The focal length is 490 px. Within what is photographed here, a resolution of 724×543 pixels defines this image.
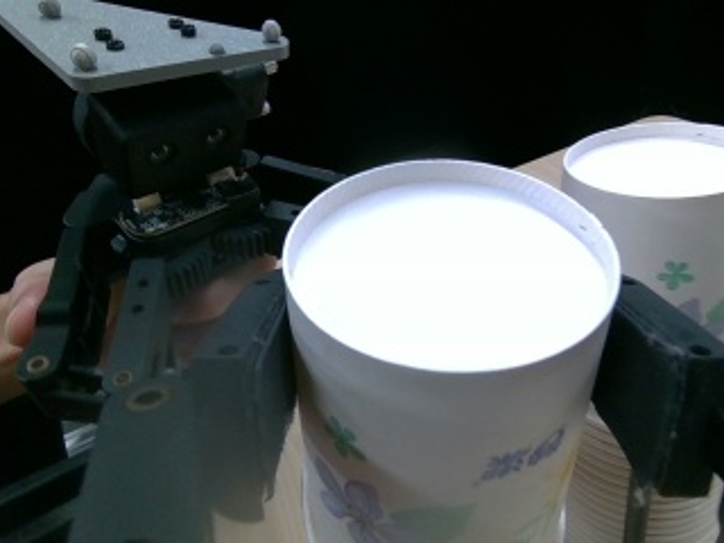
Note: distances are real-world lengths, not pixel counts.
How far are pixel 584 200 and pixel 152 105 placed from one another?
0.127m

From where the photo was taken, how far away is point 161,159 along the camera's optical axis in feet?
0.501

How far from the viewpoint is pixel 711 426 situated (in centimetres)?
6.8

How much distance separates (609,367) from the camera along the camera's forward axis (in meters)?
0.084

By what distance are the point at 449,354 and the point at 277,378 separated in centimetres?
2.8

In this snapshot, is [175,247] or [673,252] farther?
[175,247]

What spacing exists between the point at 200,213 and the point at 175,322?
41 mm

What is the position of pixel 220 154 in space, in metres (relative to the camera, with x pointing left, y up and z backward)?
(0.047, 0.039, -0.166)

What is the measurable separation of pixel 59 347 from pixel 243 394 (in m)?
0.089

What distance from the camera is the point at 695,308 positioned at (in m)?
0.127

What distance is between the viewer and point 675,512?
167 millimetres

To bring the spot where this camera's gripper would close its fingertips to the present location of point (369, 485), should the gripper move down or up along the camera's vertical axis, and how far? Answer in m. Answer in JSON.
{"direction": "down", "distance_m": 0.027}

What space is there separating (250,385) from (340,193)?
0.126 ft

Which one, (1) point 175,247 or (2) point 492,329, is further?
(1) point 175,247

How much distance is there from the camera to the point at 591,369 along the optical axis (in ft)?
0.239

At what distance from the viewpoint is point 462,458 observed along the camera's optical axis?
7.0 cm

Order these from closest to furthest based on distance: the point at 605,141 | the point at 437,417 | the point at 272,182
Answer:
the point at 437,417
the point at 605,141
the point at 272,182

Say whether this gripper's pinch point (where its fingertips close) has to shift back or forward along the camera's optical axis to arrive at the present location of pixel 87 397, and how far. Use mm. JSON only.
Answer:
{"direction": "forward", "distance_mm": 19}

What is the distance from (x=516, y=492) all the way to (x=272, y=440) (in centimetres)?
3.9

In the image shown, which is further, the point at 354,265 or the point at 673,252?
the point at 673,252

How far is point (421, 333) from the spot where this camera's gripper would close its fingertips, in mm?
44

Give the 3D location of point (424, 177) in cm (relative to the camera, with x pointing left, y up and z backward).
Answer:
(-1.2, 1.8, -9.5)

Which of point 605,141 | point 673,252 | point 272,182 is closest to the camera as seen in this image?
point 673,252

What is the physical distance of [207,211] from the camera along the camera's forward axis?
0.166 m

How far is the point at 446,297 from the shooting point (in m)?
0.074

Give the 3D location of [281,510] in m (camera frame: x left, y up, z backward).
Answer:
(0.046, -0.137, -0.286)

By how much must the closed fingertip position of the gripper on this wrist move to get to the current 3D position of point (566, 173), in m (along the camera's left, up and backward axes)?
(-0.044, 0.035, -0.029)
